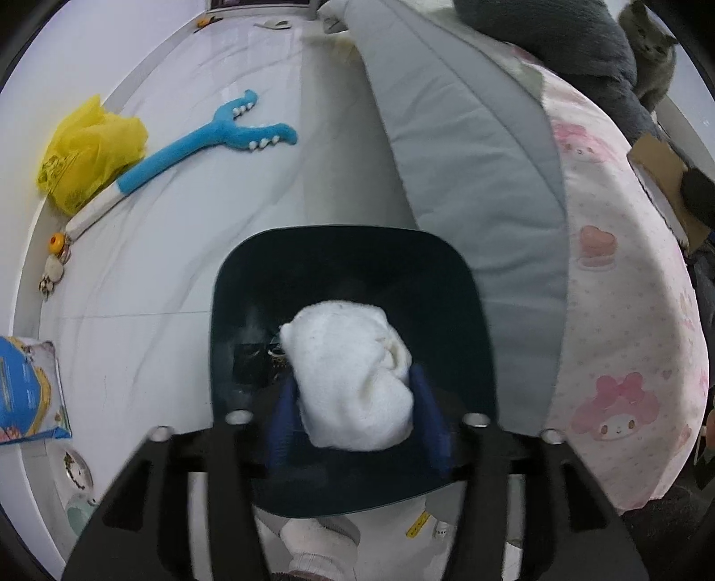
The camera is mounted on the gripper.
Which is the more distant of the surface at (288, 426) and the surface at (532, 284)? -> the surface at (532, 284)
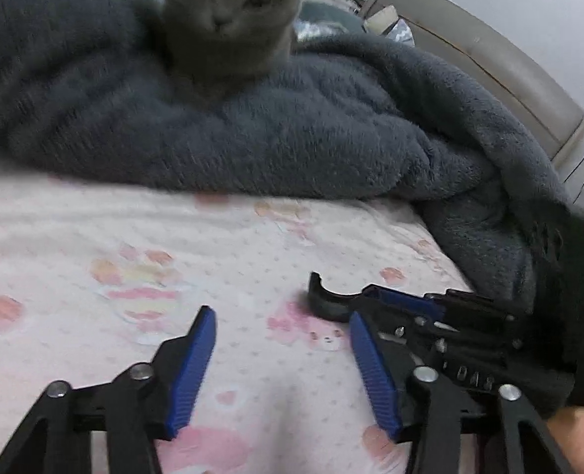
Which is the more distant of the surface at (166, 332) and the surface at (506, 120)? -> the surface at (506, 120)
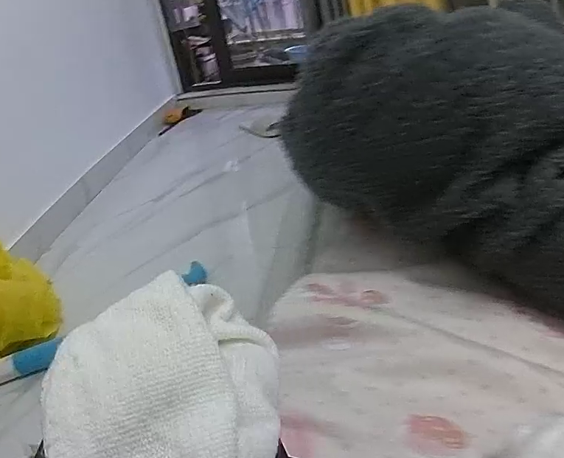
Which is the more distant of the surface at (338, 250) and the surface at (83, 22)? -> the surface at (83, 22)
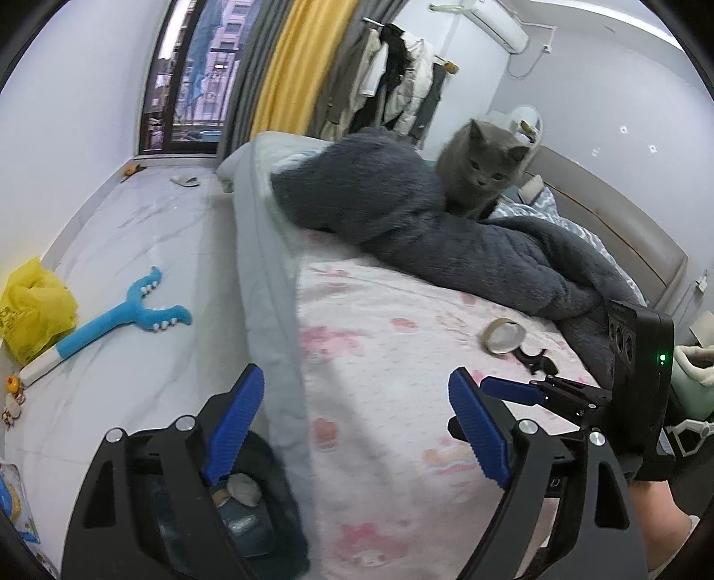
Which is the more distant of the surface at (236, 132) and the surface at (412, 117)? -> the surface at (412, 117)
